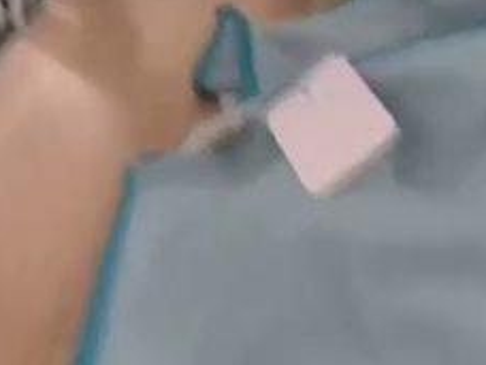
| the white tag at (331, 124) - width | 35 millimeters |
| camera range to the white tag at (331, 124) | 232 millimeters |
